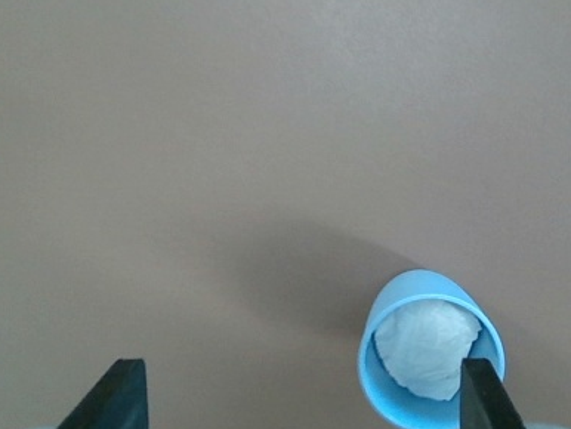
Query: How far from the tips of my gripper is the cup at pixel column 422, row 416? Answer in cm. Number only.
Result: 19.2
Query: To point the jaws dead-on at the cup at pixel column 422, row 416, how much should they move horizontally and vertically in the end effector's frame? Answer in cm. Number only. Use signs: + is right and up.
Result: (5.7, -10.0)
